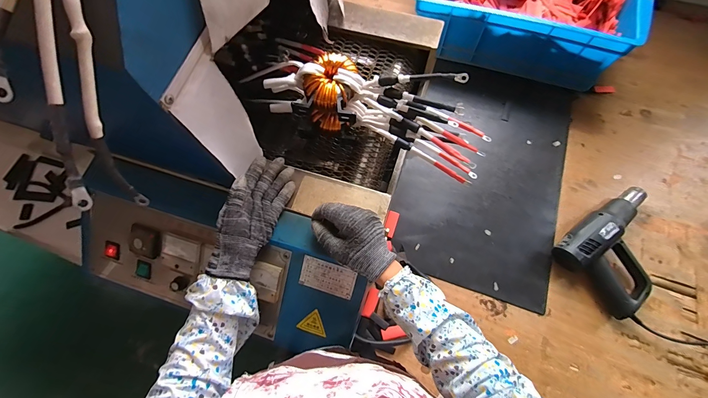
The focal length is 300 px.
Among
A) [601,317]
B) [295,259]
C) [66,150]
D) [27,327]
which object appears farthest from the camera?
[27,327]

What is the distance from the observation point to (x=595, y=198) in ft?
2.26

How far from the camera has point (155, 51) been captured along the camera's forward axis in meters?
0.26

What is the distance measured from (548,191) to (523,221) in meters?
0.10

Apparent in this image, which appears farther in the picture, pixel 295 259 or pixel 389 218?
pixel 389 218

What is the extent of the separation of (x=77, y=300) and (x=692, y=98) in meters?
2.18

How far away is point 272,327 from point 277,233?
16.0 centimetres

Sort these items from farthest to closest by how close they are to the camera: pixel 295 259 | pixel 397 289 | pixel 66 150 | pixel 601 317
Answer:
1. pixel 601 317
2. pixel 295 259
3. pixel 397 289
4. pixel 66 150

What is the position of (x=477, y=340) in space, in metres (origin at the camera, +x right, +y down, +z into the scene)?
(0.150, 0.172, 0.370)

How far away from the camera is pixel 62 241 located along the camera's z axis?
71.2cm

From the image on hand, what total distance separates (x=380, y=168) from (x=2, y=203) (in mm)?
907

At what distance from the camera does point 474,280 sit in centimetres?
64.8

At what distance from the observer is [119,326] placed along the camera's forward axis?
1.29 meters

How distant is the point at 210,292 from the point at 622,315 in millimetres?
740

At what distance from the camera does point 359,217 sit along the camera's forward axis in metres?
0.40

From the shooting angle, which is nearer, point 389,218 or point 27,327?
point 389,218

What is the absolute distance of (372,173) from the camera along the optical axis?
0.54m

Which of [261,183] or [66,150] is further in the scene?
[261,183]

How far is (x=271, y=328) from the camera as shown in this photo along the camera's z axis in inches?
19.41

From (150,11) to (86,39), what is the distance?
2.16 inches

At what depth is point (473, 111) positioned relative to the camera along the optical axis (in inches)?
30.91

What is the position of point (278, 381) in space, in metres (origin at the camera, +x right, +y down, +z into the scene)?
(-0.071, 0.171, 0.285)

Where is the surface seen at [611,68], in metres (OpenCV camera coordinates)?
(0.682, -0.346, 0.807)
